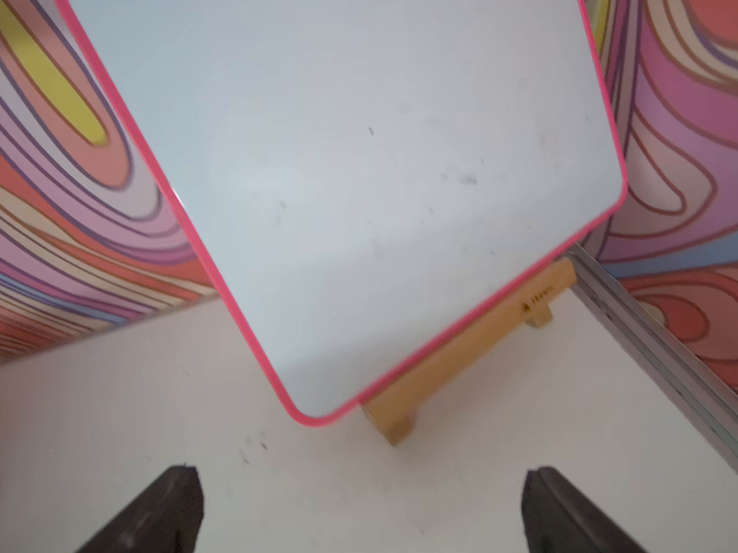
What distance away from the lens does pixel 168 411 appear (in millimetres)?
329

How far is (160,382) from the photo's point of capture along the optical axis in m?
0.354

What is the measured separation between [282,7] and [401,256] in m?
0.165

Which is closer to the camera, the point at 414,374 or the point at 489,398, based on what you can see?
the point at 414,374

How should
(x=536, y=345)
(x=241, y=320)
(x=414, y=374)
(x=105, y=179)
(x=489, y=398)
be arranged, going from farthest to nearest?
(x=105, y=179), (x=536, y=345), (x=489, y=398), (x=414, y=374), (x=241, y=320)

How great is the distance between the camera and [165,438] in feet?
1.019

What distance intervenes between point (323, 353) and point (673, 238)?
0.968 feet

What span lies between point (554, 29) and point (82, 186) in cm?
46.3

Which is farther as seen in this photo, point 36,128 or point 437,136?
point 36,128

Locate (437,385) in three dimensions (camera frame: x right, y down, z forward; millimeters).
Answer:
(49, 73, 264)

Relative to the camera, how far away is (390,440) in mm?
274

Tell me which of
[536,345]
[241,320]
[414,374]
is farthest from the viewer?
[536,345]

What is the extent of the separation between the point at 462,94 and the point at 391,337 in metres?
0.176

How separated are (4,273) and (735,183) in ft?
2.184

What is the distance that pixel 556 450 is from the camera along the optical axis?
266 millimetres

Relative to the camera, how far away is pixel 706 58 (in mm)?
245

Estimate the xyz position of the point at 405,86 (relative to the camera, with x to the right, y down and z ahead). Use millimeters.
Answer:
(26, -124, 256)

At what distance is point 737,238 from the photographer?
253 millimetres

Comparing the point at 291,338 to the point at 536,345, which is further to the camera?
the point at 536,345

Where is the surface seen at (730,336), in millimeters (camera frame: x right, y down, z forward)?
(273, 42, 275)

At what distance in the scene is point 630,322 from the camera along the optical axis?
0.344 metres

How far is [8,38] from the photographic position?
0.300 m

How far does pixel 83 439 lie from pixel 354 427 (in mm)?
245
